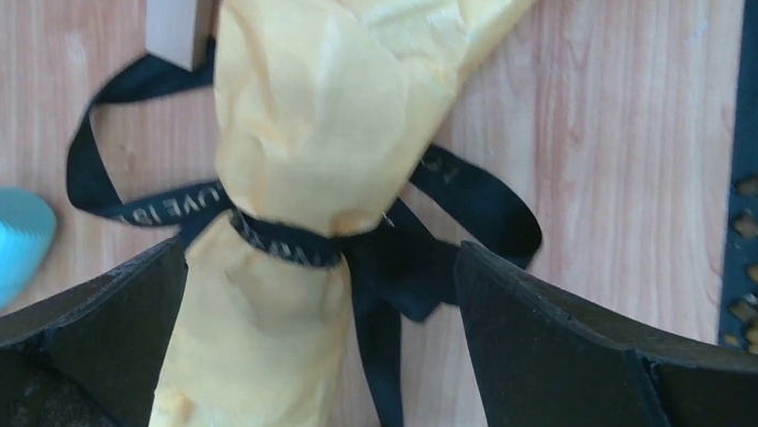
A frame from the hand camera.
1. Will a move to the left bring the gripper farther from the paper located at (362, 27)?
Yes.
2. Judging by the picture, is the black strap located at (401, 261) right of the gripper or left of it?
Right.
